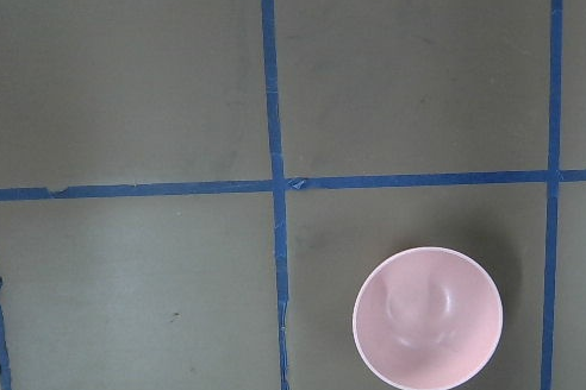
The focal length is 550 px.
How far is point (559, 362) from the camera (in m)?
0.51
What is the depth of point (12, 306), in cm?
46.9
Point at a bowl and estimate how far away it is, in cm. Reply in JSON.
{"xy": [429, 304], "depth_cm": 48.6}
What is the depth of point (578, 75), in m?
0.46
